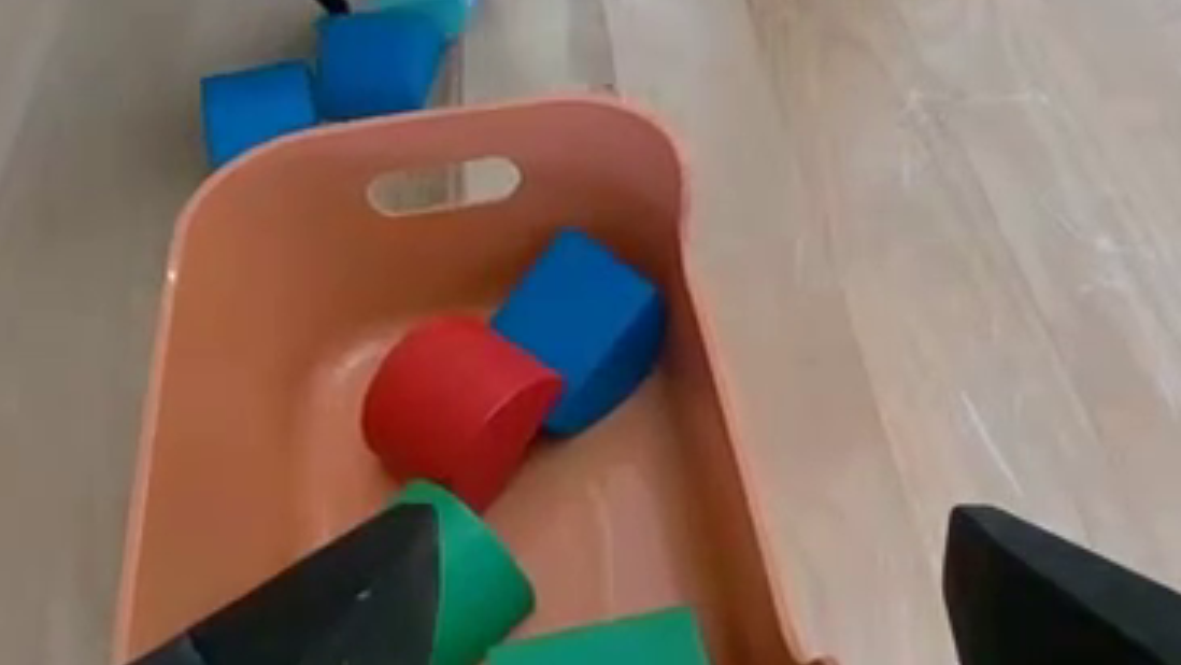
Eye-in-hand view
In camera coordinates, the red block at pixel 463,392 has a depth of 21.2 cm.
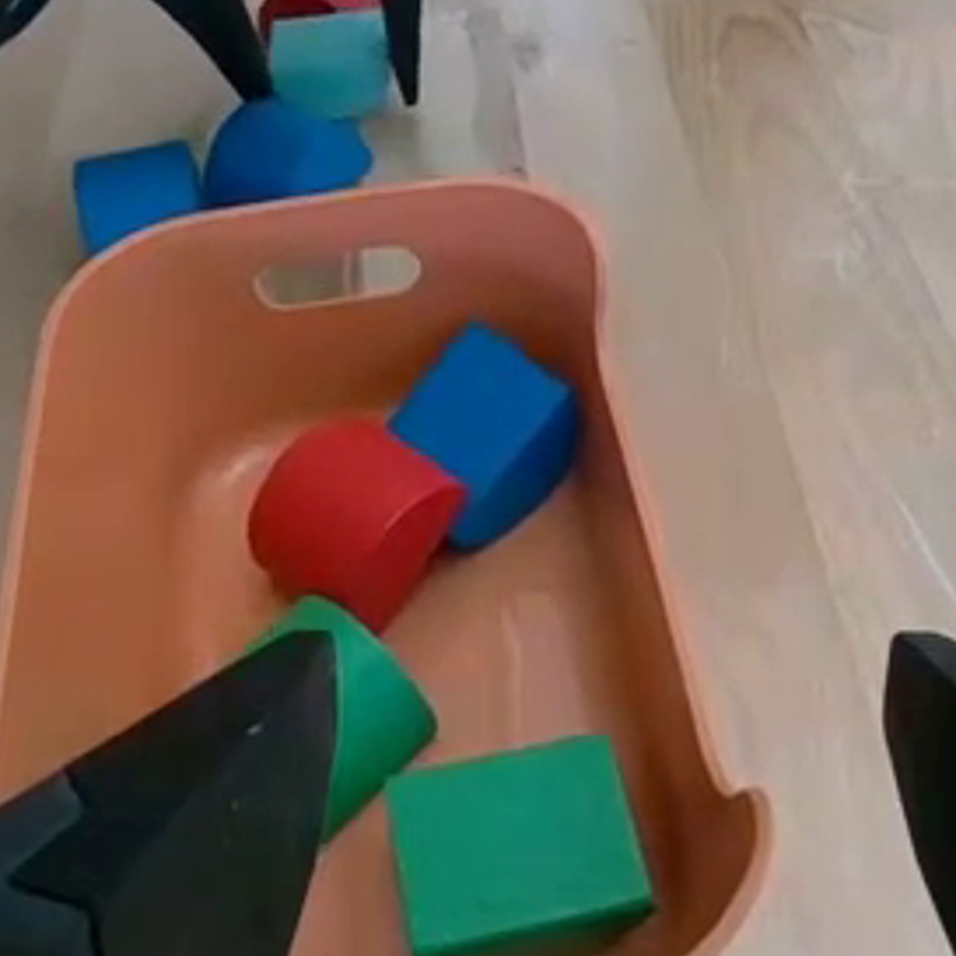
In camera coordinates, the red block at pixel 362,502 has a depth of 21.1 cm.
